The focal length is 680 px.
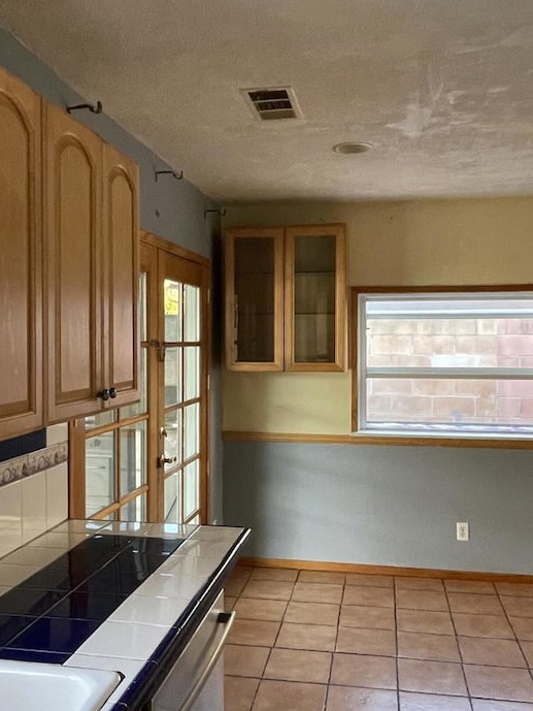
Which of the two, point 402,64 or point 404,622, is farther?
point 404,622

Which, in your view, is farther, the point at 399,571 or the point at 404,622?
the point at 399,571

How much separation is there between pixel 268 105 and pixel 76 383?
1.32 m

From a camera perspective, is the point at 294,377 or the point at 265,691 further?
the point at 294,377

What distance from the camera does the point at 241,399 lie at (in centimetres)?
442

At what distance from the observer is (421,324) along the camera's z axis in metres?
4.37

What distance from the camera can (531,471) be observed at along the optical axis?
4.10m

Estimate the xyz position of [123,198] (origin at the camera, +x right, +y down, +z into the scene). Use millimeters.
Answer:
(-431, -471, 2048)

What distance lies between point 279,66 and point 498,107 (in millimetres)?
901

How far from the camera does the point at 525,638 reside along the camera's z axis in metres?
3.39

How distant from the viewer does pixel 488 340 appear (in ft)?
14.1

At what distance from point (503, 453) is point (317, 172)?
2.02 meters

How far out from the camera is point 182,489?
3692 mm

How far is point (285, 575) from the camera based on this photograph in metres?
4.27

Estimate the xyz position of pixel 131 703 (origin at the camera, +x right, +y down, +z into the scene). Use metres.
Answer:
(-0.23, 0.60, 1.18)

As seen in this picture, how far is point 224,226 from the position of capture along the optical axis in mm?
4302

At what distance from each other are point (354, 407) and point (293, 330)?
0.67 metres

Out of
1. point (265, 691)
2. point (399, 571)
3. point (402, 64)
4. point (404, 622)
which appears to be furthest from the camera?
point (399, 571)

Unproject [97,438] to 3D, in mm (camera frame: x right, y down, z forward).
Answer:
(-649, 316, 2617)

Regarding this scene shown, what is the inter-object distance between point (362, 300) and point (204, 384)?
1154mm

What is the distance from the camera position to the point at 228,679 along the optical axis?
296 centimetres

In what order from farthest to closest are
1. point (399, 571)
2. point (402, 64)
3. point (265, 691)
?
point (399, 571) > point (265, 691) > point (402, 64)

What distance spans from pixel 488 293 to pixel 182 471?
2.11m
